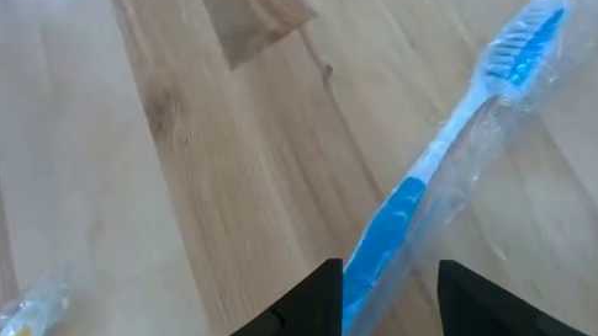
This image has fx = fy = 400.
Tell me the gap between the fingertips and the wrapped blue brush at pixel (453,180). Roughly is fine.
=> 4cm.
